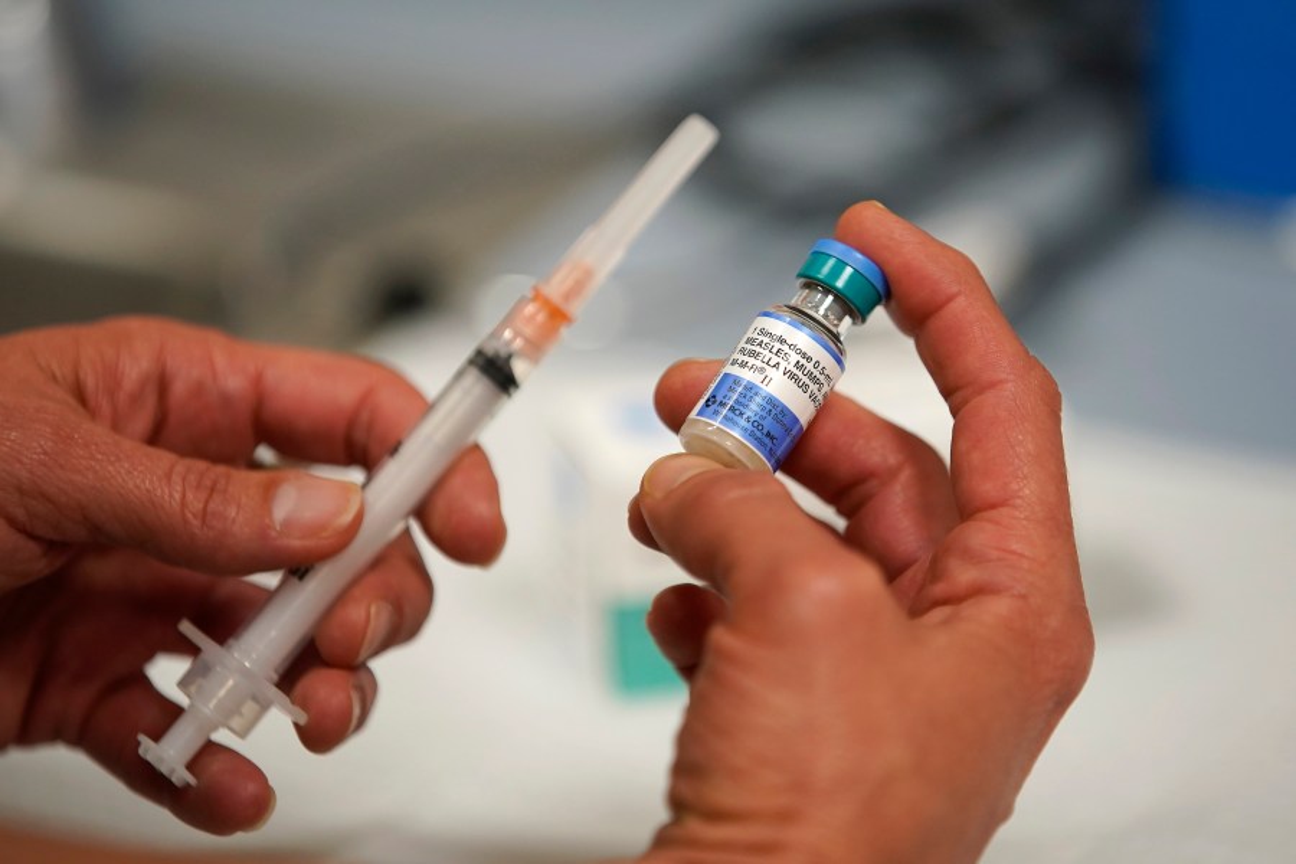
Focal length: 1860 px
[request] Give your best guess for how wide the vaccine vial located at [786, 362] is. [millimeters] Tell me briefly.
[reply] Best guess: 14 mm.
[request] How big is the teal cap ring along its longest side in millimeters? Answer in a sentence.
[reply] My estimate is 13 mm.
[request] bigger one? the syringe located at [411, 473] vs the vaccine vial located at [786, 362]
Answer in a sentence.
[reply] I'd go with the syringe.
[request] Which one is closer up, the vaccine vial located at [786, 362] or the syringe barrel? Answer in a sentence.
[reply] The vaccine vial sits closer.
